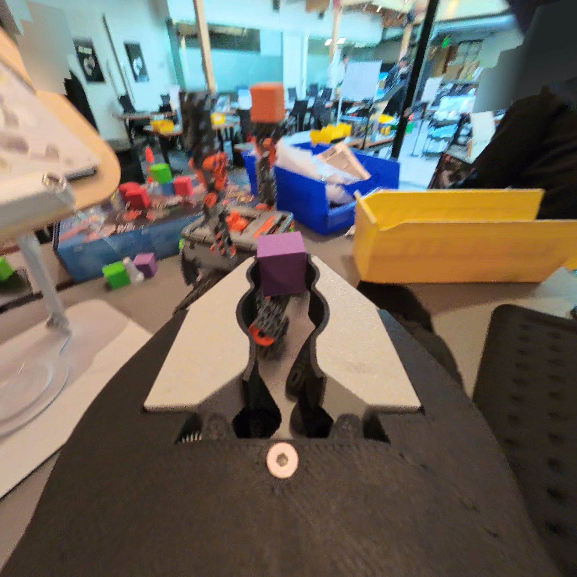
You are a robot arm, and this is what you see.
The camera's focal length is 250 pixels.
Q1. Which would the camera see as farther away: the spot at [176, 109] or the spot at [270, 164]?
A1. The spot at [176, 109] is more distant.

Q2. Which would the camera see as farther away: the spot at [279, 330] or the spot at [411, 239]?
A2. The spot at [411, 239] is more distant.

Q3. Which would the camera see as farther away: the spot at [321, 264] or the spot at [272, 406]?
A3. The spot at [272, 406] is more distant.

Q4. How far is the spot at [497, 355] from me, looking through this camera (inches)?
A4. That's 10.3in.

Q5. Measure the spot at [270, 164] to the spot at [411, 239], straight line. Answer in inches.
A5. Somewhere around 7.6in.

